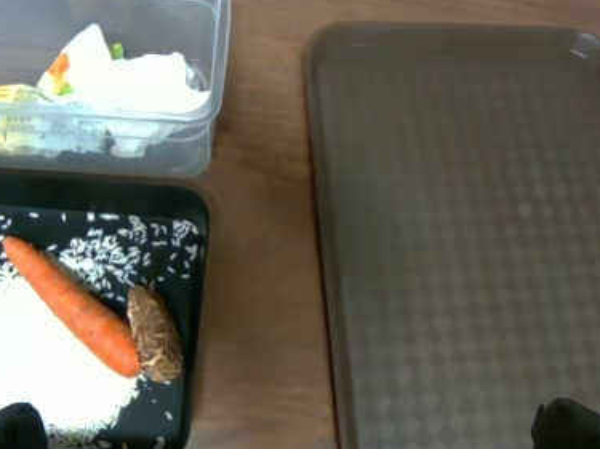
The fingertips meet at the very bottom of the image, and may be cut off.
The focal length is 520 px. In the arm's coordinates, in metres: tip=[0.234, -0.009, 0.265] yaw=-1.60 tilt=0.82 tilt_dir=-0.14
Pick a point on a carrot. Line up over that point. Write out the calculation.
Carrot: at (87, 317)
Going straight down, the gripper lands at: (238, 434)
Gap right in the image ≈ -0.103 m
Gap up in the image ≈ 0.071 m
Image right, in the arm's axes = (cos(yaw), sin(yaw)) = (cos(-1.60), sin(-1.60)) = (-0.029, -1.000)
Image up, in the arm's axes = (-sin(yaw), cos(yaw)) = (1.000, -0.029)
Move = gap right × image right + gap up × image up = -0.103 × (-0.029, -1.000) + 0.071 × (1.000, -0.029) = (0.074, 0.101) m
New position = tip + move = (0.234, -0.009) + (0.074, 0.101) = (0.308, 0.092) m
Distance to move = √(0.074² + 0.101²) = 0.125 m
Lined up before the move (within 0.02 m)? 0.125 ≥ 0.02, so no
